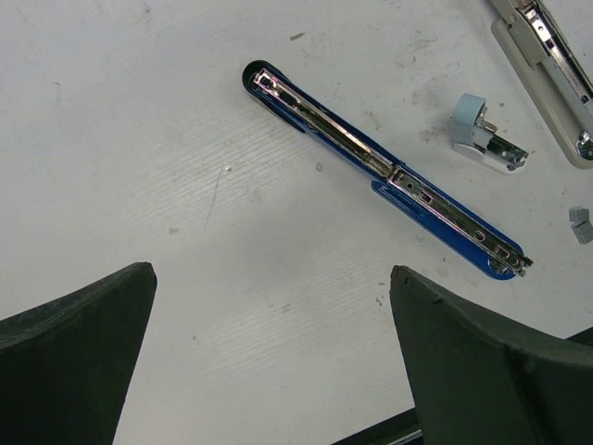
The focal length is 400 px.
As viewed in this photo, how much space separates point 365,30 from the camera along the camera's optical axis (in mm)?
338

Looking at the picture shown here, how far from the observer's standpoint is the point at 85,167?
1.103 ft

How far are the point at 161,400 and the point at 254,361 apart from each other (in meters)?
0.09

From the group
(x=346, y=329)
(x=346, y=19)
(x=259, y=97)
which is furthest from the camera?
(x=346, y=329)

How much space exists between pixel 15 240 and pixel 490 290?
425mm

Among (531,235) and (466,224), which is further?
(531,235)

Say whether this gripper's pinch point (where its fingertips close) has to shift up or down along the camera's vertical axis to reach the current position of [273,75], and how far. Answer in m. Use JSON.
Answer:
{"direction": "up", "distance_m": 0.132}

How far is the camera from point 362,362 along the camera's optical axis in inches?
14.47

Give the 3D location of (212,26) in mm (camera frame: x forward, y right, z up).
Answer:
(331, -70, 162)

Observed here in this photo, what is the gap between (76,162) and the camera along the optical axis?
0.34 m

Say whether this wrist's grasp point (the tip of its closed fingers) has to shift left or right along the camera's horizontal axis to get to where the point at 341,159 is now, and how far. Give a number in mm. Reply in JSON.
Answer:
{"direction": "right", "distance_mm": 48}

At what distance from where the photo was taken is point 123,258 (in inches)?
13.61

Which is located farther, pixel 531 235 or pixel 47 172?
pixel 531 235

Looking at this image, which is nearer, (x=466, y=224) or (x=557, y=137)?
(x=466, y=224)

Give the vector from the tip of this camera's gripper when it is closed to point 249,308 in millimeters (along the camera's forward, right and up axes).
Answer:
(208, -32, -58)

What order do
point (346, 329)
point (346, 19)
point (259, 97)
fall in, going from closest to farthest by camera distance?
point (259, 97) < point (346, 19) < point (346, 329)

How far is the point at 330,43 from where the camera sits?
0.34m

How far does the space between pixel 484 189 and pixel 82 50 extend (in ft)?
1.19

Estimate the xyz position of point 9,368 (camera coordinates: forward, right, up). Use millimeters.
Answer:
(70, -52, -26)

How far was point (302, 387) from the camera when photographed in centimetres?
36.7

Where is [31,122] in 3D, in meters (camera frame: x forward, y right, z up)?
(0.330, -0.223, 0.084)

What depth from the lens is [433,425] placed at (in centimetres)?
10.8

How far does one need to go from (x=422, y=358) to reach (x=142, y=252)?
287 mm

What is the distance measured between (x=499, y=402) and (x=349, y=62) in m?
0.31

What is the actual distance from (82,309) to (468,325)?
90mm

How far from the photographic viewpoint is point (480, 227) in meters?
0.33

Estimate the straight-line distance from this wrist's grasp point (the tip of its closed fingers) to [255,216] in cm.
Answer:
20.3
